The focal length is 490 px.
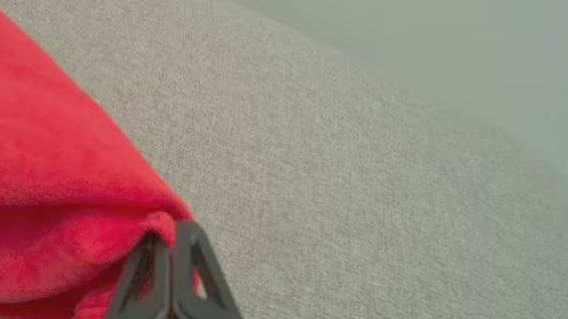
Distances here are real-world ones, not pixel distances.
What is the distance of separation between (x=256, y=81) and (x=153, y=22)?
6.7 centimetres

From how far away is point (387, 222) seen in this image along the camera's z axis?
25.4 cm

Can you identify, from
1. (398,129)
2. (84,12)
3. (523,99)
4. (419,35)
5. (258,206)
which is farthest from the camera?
(523,99)

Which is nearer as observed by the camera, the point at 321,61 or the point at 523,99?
the point at 321,61

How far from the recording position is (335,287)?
0.207 meters

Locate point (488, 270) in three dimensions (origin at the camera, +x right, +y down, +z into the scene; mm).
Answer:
(100, 57, 274)

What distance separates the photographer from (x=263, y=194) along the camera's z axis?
0.221 metres

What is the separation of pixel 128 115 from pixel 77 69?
0.110 feet

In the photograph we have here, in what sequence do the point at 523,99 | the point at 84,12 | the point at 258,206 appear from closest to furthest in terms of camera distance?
the point at 258,206 < the point at 84,12 < the point at 523,99

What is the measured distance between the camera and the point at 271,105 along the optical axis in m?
0.271

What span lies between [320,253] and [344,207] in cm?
3.7

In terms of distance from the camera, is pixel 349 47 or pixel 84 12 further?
pixel 349 47

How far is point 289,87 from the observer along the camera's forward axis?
297 millimetres

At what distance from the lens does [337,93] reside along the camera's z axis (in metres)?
0.323

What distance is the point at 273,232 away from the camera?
209mm

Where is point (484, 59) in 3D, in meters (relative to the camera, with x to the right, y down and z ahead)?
(0.241, -0.123, 0.698)

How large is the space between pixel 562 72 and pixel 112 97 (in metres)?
0.647

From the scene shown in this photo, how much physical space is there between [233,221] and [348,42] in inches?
20.73

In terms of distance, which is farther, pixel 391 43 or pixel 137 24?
pixel 391 43

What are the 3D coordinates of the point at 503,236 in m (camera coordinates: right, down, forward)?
(0.118, 0.043, 0.306)

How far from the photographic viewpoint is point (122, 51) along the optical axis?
237mm

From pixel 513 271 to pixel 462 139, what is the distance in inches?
4.34

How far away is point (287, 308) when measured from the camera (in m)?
0.187
